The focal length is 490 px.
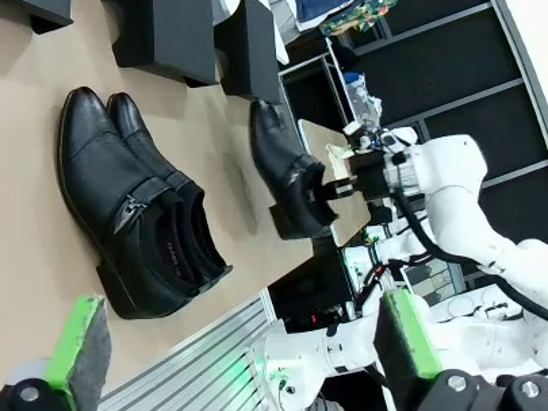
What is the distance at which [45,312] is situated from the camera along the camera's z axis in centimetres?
41.9

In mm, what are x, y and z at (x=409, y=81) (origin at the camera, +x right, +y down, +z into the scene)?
(1325, -1183, 4542)

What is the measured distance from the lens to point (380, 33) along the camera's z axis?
4.547m

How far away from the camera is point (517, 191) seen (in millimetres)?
4335

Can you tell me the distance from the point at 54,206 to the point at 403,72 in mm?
4528

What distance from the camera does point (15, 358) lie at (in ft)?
1.212

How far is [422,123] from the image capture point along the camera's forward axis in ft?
14.934

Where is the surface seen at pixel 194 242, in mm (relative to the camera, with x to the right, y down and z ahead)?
(-89, 42, 546)

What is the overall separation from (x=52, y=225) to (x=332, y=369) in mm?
799

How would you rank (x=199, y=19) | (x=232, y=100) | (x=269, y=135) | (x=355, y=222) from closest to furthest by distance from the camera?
(x=199, y=19) < (x=269, y=135) < (x=232, y=100) < (x=355, y=222)

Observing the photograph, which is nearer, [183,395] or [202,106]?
[183,395]

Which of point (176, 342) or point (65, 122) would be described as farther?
point (176, 342)

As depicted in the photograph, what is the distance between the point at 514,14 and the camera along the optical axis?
3.824 m

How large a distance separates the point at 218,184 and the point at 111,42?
1.056ft

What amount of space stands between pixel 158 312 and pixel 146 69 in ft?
1.339

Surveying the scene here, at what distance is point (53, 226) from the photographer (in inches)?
18.24

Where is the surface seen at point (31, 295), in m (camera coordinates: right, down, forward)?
(-0.222, 0.086, 0.411)

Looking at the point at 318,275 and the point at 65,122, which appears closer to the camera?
the point at 65,122

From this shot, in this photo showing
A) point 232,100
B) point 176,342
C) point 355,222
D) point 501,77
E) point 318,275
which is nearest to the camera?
point 176,342

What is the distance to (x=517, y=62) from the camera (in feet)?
13.623

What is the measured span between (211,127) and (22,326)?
0.607 meters

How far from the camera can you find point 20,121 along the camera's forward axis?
45.7 cm

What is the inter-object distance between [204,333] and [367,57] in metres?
4.225
